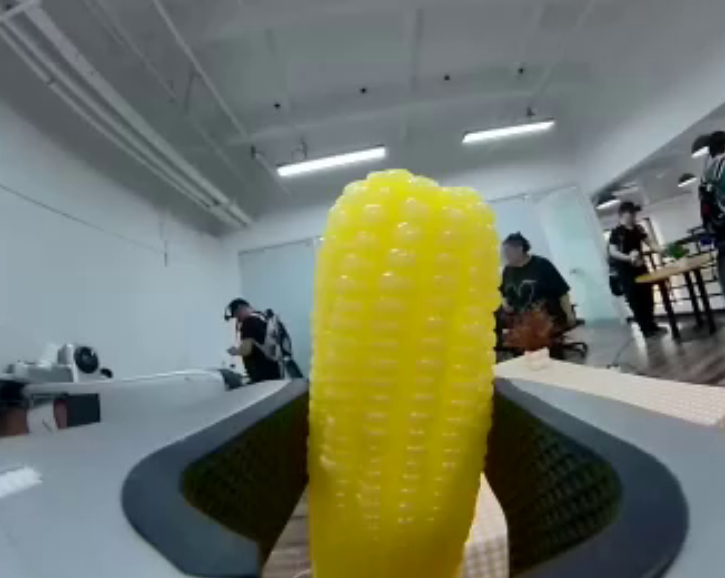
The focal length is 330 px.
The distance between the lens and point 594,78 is 3.33 metres.
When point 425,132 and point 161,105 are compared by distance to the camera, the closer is point 161,105.
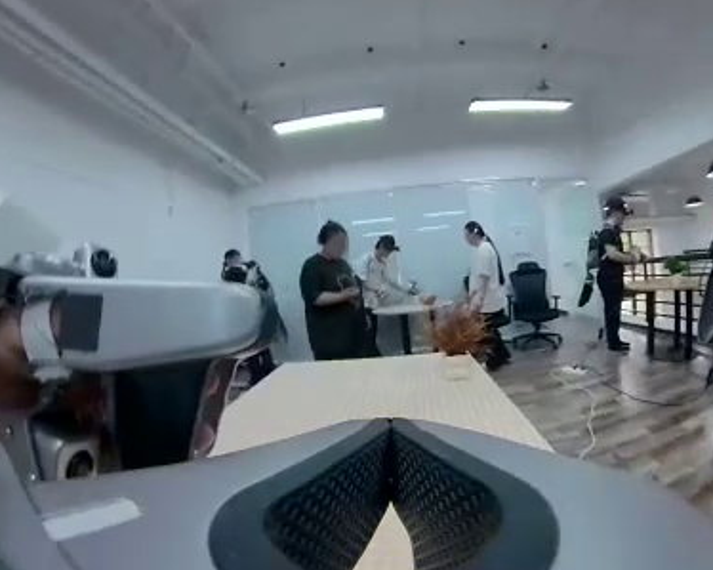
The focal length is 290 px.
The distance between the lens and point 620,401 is 1.46 metres.
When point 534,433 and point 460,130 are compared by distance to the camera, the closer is point 534,433.
